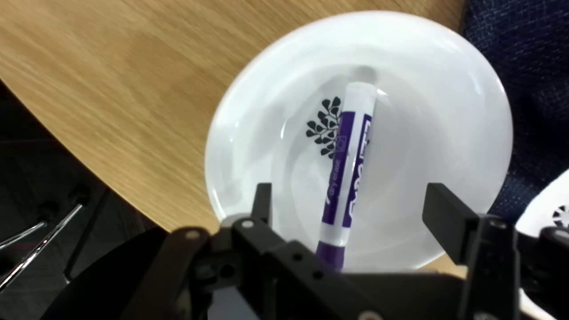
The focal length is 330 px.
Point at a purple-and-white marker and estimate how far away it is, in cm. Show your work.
Location: (346, 175)
Edges: (331, 172), (360, 178)
Size in pixels = √((360 - 331)² + (178 - 172)²) = 30 px
Actual size ≈ 1.5 cm
Depth = focal length · actual size / size in pixels = 330 · 1.5 / 30 = 16.5 cm
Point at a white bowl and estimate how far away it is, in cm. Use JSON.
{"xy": [471, 116], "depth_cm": 16.6}
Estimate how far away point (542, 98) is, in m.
0.184
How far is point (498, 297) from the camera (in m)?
0.076
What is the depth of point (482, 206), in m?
0.176
